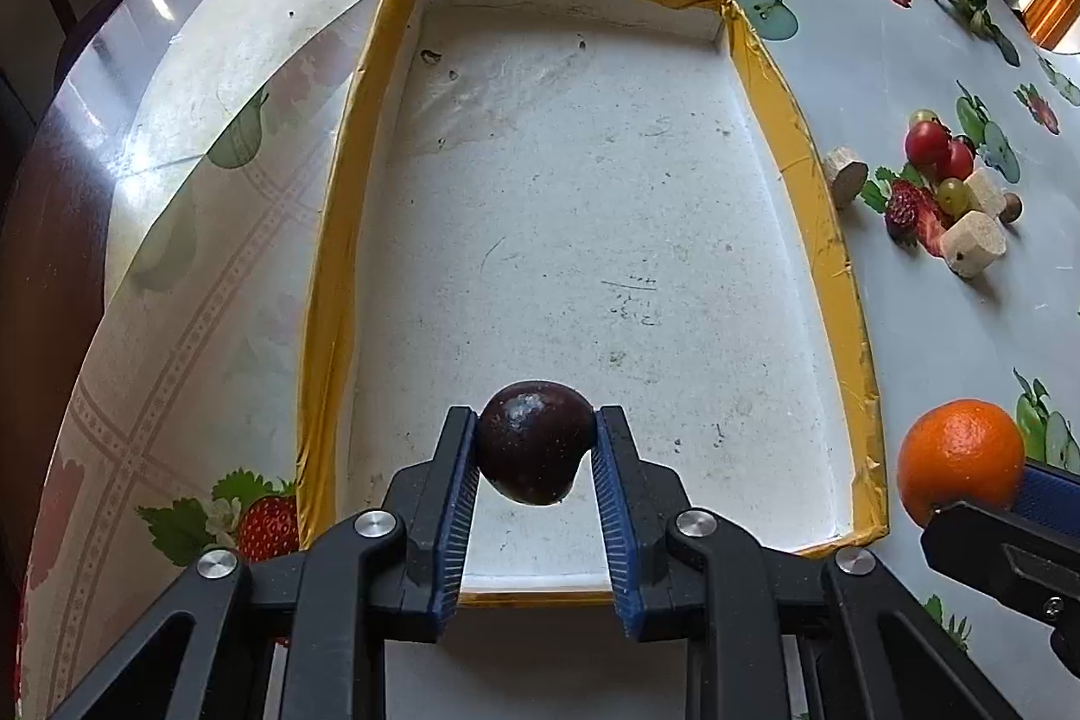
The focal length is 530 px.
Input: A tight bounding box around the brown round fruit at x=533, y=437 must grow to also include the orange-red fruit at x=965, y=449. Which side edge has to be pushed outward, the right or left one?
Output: right
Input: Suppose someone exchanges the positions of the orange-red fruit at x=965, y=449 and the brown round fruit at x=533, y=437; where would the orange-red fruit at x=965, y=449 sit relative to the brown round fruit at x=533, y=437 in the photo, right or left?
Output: left
